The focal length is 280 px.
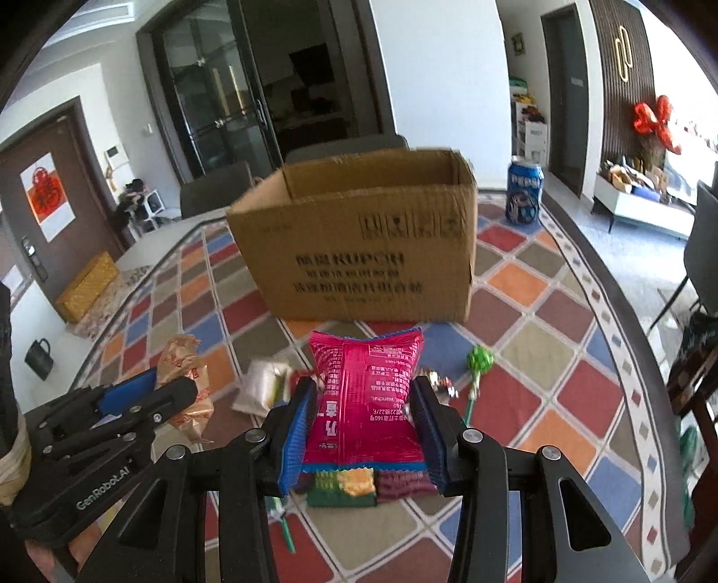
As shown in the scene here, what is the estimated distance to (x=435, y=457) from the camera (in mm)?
69

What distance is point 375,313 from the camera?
0.288 meters

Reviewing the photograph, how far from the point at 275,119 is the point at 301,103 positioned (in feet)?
1.325

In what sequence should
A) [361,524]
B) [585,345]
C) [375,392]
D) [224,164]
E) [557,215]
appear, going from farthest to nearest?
[224,164]
[557,215]
[585,345]
[361,524]
[375,392]

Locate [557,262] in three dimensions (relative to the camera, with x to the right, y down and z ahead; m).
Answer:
(0.273, -0.066, 0.317)

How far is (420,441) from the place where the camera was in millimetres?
86

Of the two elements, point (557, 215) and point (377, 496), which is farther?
point (557, 215)

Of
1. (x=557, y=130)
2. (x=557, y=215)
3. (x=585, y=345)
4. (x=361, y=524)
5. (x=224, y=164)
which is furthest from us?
(x=557, y=130)

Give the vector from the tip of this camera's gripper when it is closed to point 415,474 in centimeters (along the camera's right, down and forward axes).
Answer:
(3.7, 8.4, 4.5)

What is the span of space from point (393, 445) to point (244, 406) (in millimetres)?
191

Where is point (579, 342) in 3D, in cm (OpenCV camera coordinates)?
(22.9, 3.6, 22.6)

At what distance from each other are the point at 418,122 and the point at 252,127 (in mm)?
987

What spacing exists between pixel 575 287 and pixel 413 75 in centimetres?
122.3

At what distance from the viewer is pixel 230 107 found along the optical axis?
1.223 m

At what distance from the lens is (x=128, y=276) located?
1.979 feet

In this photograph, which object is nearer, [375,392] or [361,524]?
[375,392]

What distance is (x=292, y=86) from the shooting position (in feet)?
8.438

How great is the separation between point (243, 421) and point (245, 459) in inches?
8.30

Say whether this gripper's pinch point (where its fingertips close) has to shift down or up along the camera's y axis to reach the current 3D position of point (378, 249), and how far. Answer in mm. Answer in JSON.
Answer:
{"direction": "up", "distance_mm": 87}

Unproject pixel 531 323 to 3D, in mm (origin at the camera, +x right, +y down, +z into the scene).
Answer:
(181, 16, 259)

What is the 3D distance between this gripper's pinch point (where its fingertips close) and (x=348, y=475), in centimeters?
9.6

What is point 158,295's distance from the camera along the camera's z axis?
1.506ft

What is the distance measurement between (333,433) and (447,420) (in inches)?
1.69

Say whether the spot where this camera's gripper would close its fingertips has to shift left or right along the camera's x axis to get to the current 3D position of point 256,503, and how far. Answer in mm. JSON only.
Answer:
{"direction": "left", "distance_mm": 24}

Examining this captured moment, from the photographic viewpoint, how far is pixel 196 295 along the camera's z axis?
42.1 cm

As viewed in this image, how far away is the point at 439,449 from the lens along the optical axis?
2.70 inches
